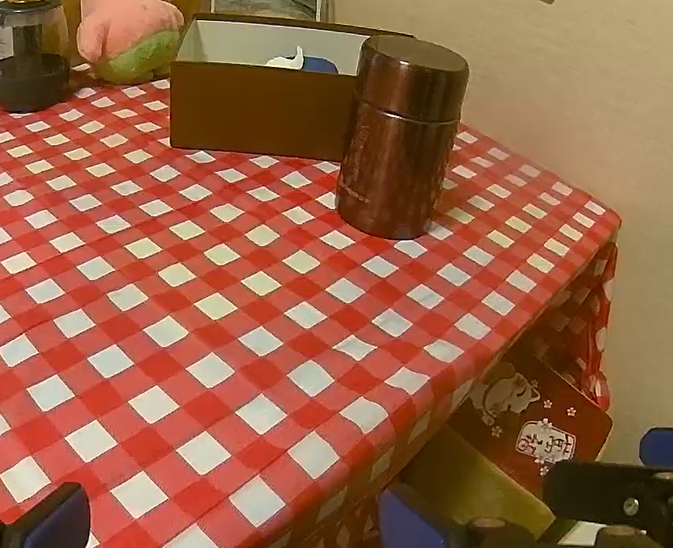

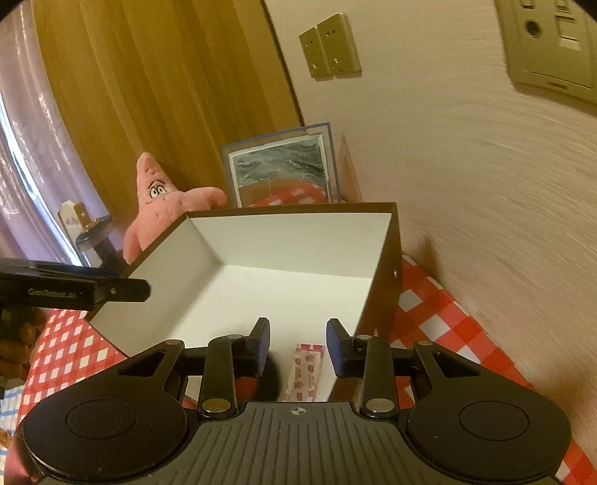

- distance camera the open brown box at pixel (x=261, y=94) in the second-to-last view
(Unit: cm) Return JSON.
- {"estimate_cm": 69.2}
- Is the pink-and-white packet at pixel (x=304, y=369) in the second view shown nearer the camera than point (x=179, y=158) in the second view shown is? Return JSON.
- {"estimate": true}
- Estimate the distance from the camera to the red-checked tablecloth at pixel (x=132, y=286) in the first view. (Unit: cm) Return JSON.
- {"estimate_cm": 50.7}
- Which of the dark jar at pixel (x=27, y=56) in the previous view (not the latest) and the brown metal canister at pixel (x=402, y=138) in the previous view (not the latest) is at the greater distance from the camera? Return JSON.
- {"estimate": "dark jar"}
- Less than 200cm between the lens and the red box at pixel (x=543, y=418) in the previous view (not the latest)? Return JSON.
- {"estimate": true}
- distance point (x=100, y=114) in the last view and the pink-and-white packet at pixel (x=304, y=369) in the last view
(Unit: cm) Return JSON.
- {"estimate_cm": 62.5}
